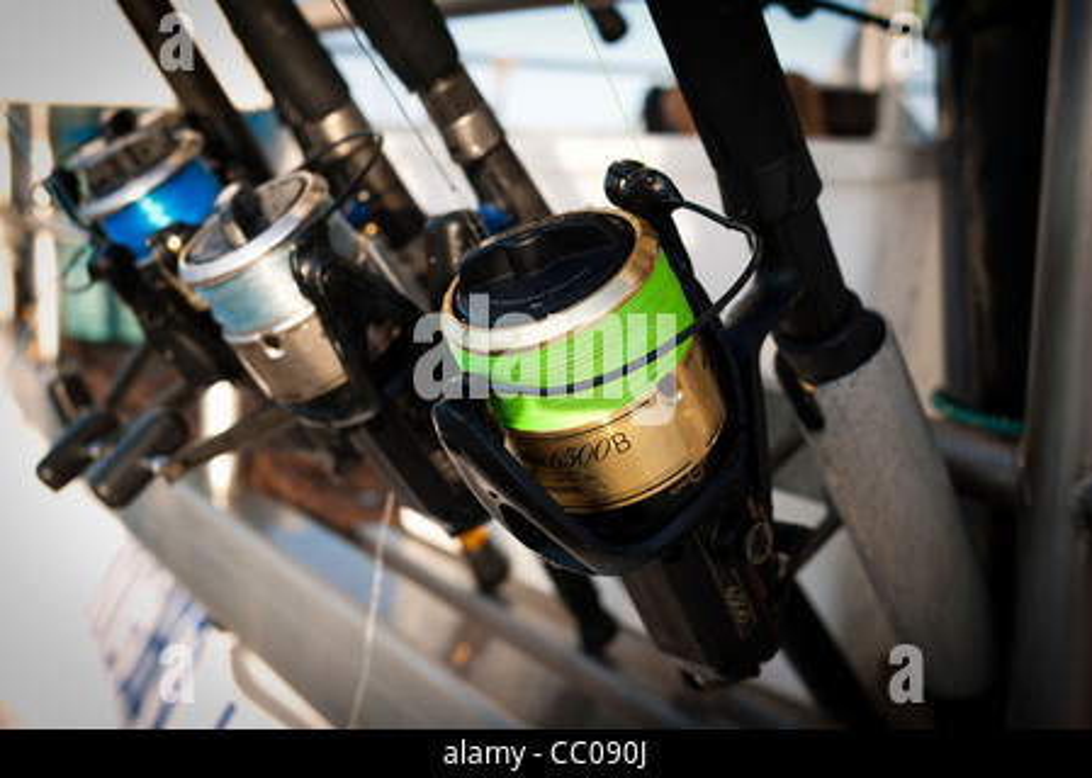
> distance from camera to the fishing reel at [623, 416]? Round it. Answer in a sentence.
It's roughly 31 centimetres from the lens.
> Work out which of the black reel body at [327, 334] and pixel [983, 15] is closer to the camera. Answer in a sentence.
That's the black reel body at [327, 334].
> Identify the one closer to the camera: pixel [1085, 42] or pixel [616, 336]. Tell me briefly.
Pixel [616, 336], it seems.
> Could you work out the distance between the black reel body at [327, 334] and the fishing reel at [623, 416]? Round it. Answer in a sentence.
They're about 11 centimetres apart.
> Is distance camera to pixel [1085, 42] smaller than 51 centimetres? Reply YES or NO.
YES.
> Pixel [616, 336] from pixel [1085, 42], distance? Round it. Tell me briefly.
Estimated: 19 centimetres.
